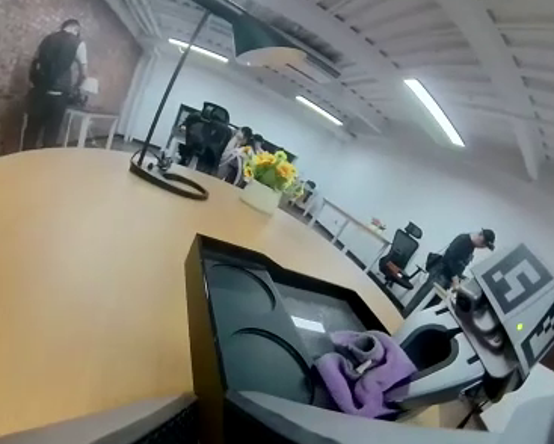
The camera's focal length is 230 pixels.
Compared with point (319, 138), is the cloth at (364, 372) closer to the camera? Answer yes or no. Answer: yes
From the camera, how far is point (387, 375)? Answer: 16.6 centimetres
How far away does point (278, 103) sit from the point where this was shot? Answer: 522.4 centimetres
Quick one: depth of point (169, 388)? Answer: 11.3 centimetres
